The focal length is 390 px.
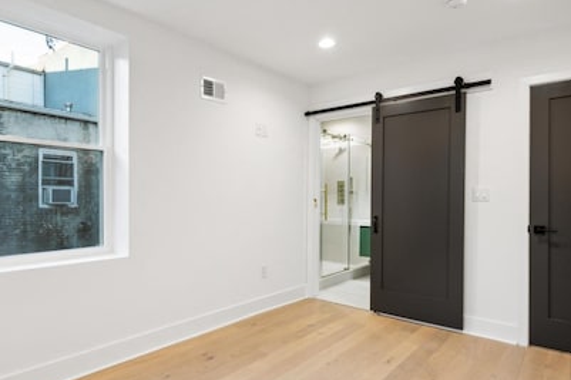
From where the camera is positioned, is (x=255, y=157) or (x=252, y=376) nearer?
(x=252, y=376)

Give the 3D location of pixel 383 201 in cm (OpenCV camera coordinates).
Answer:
(98, 12, 419)

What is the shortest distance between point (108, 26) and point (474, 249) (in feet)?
11.7

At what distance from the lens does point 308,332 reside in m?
3.55

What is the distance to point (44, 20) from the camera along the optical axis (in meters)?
2.47

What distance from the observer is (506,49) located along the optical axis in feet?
11.9

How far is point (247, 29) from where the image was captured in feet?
10.7

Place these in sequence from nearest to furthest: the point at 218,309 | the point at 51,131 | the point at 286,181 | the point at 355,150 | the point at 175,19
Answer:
the point at 51,131
the point at 175,19
the point at 218,309
the point at 286,181
the point at 355,150

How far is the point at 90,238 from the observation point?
9.06ft

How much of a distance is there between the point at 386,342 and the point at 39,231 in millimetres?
2843

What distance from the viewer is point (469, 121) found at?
3.79 meters

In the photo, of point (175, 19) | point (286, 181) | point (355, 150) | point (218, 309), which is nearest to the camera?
point (175, 19)

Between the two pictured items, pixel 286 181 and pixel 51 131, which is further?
pixel 286 181

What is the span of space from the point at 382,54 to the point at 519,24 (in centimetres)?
107

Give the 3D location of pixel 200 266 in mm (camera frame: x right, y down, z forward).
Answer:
(-775, 688, 3411)

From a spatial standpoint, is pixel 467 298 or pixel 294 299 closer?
pixel 467 298

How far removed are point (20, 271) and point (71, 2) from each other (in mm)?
1783

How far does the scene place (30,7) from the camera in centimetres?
232

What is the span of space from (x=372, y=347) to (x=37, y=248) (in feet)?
8.65

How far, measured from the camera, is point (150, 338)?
2951mm

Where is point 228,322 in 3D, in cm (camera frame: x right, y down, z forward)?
(-56, 127, 368)

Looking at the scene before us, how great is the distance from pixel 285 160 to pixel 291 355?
219 centimetres

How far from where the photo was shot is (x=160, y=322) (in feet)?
9.99
